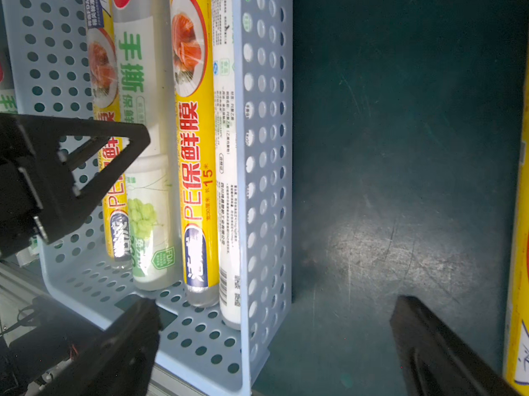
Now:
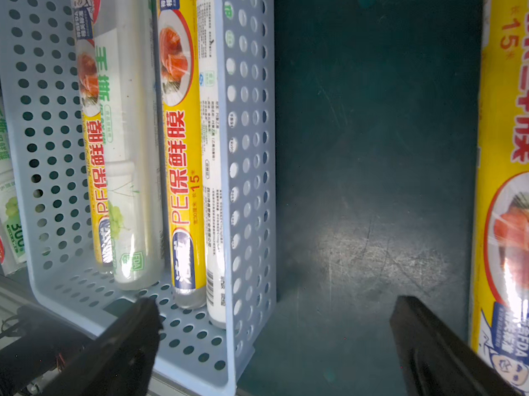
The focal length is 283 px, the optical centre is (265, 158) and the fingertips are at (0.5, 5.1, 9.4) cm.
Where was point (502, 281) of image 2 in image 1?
out of view
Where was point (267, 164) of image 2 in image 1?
[283, 159]
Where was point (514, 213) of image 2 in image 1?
out of view
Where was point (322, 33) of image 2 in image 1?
[344, 18]
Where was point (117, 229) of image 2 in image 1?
[133, 224]
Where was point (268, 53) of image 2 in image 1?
[286, 40]
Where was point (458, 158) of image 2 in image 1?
[496, 154]
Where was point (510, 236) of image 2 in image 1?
out of view
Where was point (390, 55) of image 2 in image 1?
[421, 41]
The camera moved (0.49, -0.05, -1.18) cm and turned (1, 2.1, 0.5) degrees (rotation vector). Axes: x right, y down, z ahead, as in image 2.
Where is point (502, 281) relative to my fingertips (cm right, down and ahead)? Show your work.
Match in image 1: out of view, so can't triangulate
Depth by eye ≈ 14.8 cm
Right of the camera ≈ 12.4 cm
Down from the camera ≈ 6.0 cm
From the fingertips = (right, down, depth) - fingertips = (12.4, 6.0, 14.8) - (0.5, 5.1, 9.4) = (11.9, 0.9, 5.4) cm
Between the fingers? no
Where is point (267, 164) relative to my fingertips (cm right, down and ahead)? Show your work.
Match in image 1: (283, 159)
Lens distortion: small
Without the rotation = (283, 159) rotated by (-1, -2.1, -0.5) degrees = (273, 164)
Disparity in x = 273 - 267 = 6 px, too small to triangulate
Depth by eye ≈ 22.0 cm
Right of the camera = (x - centre x) · depth / focal length = (267 - 265) · 22.0 / 283 = 0.2 cm
Down from the camera = (y - centre y) · depth / focal length = (164 - 158) · 22.0 / 283 = 0.5 cm
From the fingertips = (right, down, depth) - fingertips = (0.2, 0.5, 22.0) - (0.5, 5.1, 9.4) = (-0.3, -4.6, 12.6) cm
Between the fingers? no
